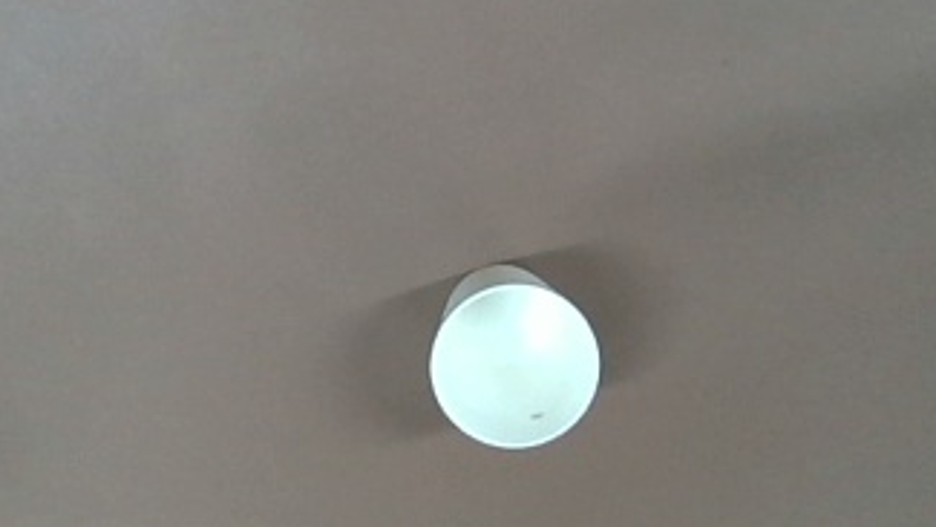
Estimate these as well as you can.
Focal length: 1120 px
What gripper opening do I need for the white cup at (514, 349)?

around 7.7 cm

